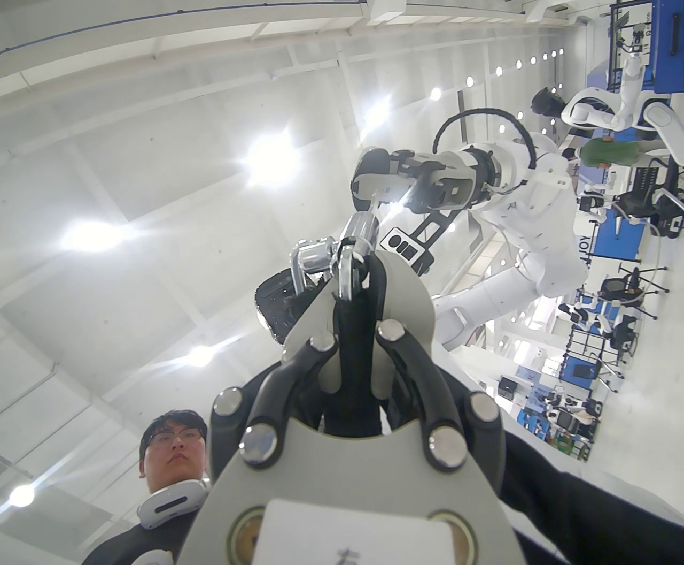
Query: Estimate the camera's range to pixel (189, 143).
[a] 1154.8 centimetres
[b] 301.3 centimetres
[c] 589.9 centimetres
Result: [b]
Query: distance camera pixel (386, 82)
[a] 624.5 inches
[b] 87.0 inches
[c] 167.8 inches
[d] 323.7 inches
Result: [c]
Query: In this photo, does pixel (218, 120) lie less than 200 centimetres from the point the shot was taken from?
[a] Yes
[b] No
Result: [b]
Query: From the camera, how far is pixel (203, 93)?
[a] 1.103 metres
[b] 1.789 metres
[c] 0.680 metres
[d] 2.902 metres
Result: [d]
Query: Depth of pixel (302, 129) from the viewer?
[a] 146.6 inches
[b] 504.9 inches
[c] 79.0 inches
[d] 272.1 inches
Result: [a]
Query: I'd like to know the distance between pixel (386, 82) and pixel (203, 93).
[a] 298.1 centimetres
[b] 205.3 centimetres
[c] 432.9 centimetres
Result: [a]
